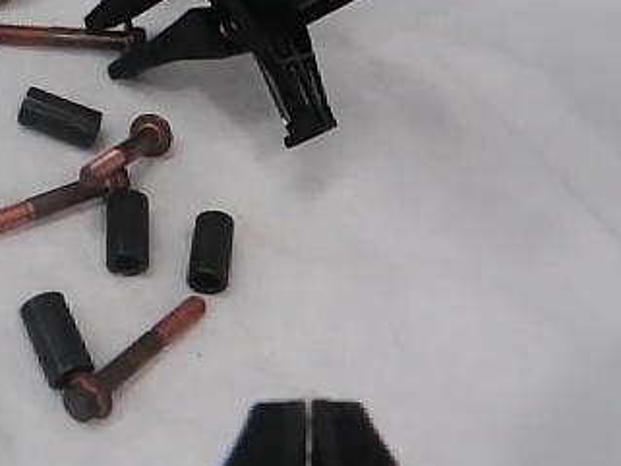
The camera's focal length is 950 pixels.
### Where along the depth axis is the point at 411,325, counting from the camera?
approx. 455 mm

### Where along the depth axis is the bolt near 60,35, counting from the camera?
approx. 479 mm

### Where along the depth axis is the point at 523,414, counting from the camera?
approx. 447 mm

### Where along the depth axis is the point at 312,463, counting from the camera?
approx. 100 mm

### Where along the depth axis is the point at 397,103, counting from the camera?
approx. 546 mm

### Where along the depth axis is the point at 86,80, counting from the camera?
approx. 477 mm

